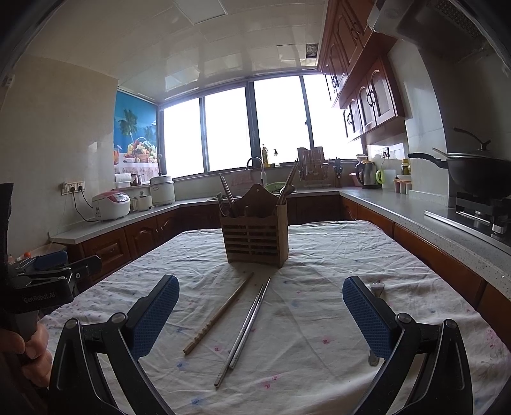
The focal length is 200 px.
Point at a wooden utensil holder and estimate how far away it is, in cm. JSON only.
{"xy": [251, 238], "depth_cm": 44.9}
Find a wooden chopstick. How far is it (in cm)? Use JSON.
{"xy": [199, 336], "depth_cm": 22.4}
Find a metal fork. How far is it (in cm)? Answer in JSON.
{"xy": [377, 287], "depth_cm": 27.2}
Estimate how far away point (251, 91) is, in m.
2.115
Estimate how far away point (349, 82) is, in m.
1.164
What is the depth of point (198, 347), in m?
0.207
